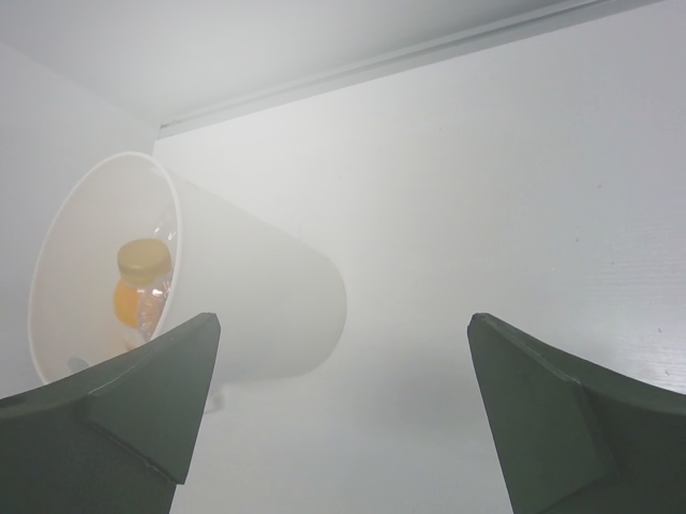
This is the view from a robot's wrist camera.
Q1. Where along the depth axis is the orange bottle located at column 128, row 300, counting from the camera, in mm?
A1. around 349 mm

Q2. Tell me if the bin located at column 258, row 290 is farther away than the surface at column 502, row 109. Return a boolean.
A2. false

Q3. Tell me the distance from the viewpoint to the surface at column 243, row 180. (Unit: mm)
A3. around 616 mm

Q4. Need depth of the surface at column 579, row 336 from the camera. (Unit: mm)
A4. around 359 mm

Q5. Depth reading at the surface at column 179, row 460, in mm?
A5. around 115 mm

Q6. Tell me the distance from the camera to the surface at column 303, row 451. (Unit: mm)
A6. around 465 mm

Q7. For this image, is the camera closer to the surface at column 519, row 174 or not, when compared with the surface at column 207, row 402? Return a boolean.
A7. true

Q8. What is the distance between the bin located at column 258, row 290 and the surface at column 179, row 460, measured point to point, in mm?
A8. around 232 mm

